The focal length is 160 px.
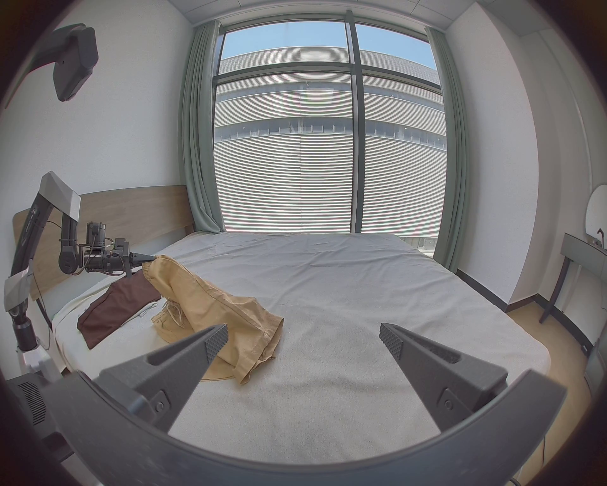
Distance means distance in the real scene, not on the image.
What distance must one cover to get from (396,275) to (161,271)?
2.952 feet

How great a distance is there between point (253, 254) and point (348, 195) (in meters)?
1.053

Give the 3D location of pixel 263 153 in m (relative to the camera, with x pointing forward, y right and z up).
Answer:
(1.375, -0.365, 0.820)

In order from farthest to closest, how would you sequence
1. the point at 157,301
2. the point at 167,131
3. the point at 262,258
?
the point at 167,131, the point at 262,258, the point at 157,301

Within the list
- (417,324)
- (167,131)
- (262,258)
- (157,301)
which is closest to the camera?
(417,324)

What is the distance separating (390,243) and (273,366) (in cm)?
114.8

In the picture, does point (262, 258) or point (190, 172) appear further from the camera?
point (190, 172)

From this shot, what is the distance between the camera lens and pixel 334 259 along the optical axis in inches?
35.11

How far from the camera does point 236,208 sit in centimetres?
151.0

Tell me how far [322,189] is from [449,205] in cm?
123.6

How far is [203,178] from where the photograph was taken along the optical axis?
130.2 cm

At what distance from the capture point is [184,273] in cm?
36.7

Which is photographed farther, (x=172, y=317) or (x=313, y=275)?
(x=313, y=275)

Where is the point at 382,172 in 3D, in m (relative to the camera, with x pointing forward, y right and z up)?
(1.305, 0.704, 0.626)

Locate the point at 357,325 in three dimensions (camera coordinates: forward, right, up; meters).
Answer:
(0.426, 0.155, -0.235)

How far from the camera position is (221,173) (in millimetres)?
1410

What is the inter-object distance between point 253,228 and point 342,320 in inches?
52.13

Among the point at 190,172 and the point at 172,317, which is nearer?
the point at 172,317

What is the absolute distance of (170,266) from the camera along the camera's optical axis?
37.5 cm

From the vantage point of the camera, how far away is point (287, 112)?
4.151 feet

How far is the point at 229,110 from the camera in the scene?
49.12 inches

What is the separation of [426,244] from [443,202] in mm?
457

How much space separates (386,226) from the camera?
1.437m
